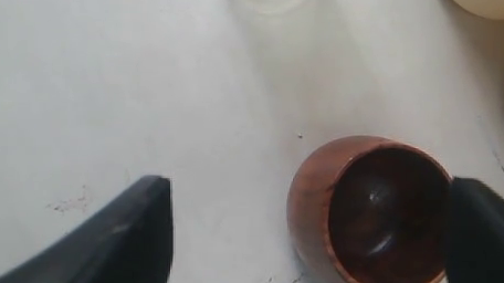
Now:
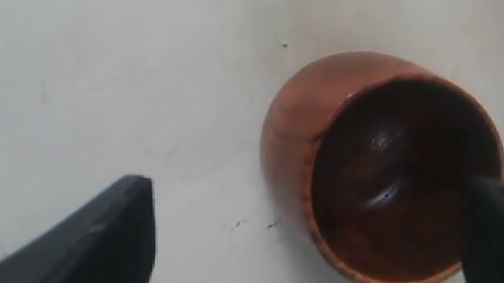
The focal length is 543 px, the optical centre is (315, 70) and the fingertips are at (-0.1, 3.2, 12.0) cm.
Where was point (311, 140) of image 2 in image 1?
[326, 190]
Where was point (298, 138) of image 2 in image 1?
[317, 192]
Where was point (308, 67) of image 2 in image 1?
[319, 148]
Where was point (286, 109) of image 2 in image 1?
[306, 176]
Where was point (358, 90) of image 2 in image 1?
[355, 154]
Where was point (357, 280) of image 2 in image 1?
out of view
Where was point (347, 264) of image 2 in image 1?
[356, 280]
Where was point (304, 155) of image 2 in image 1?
[322, 201]
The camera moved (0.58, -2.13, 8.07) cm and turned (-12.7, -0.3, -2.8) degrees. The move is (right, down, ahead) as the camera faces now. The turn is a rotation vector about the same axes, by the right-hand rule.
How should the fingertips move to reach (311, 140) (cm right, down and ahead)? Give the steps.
Same point in image 1: (326, 190)
Lens distortion: small
With the camera's turn undone = (326, 190) rotated by (12.7, 0.3, 2.8) degrees = (326, 68)
Disparity in y = 68 - 140 = -72 px
Pixels from centre = 68 - 70 = -2 px
Depth = (focal length × move down - pixels from centre × move ahead) / disparity = (543 × (-2.13) - (-2) × 8.07) / (-72) = (-1156.59 - (-16.14)) / (-72) = -1140.45 / (-72) = 15.8 cm
Right of the camera = (x - centre x) × depth / focal length = (311 - 315) × 15.8 / 543 = -0.1 cm
Down from the camera = (y - centre y) × depth / focal length = (140 - 70) × 15.8 / 543 = 2.0 cm
From the fingertips = (right, down, depth) - fingertips = (-0.1, 2.0, 15.8) - (-0.1, 3.2, 12.0) = (0.0, -1.2, 3.8) cm
If I closed now, would that point be between the fingertips? no
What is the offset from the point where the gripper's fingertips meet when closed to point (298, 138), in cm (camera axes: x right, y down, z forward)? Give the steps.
Same point in image 1: (317, 192)
Lens distortion: small
With the camera's turn undone = (317, 192) rotated by (12.7, 0.3, 2.8) degrees = (317, 70)
Disparity in y = 70 - 138 = -68 px
Pixels from centre = 70 - 70 = 0 px
Depth = (focal length × move down - pixels from centre × move ahead) / disparity = (543 × (-2.13) - 0 × 8.07) / (-68) = (-1156.59 - 0) / (-68) = -1156.59 / (-68) = 17.0 cm
Right of the camera = (x - centre x) × depth / focal length = (298 - 315) × 17.0 / 543 = -0.5 cm
Down from the camera = (y - centre y) × depth / focal length = (138 - 70) × 17.0 / 543 = 2.1 cm
From the fingertips = (right, down, depth) - fingertips = (-0.5, 2.1, 17.0) - (-0.1, 3.2, 12.0) = (-0.4, -1.1, 5.0) cm
If I closed now, would that point be between the fingertips? no
